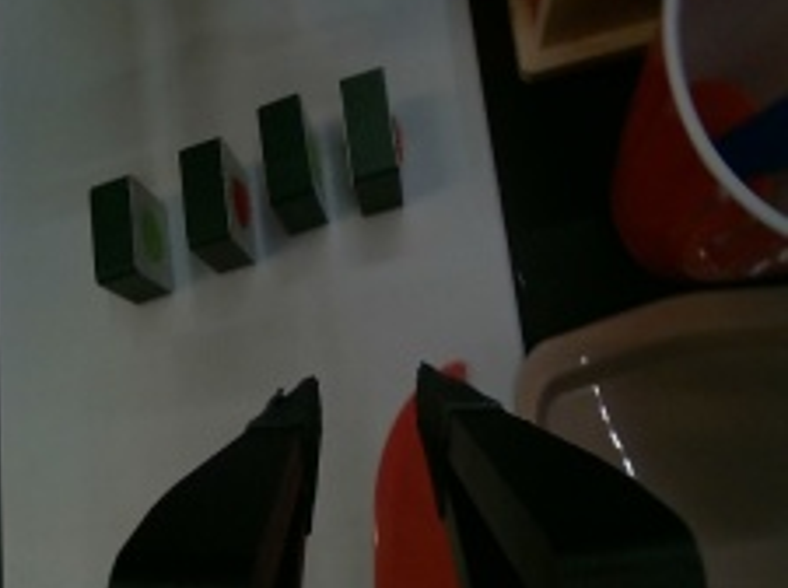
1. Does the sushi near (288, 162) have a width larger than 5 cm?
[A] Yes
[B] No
[B] No
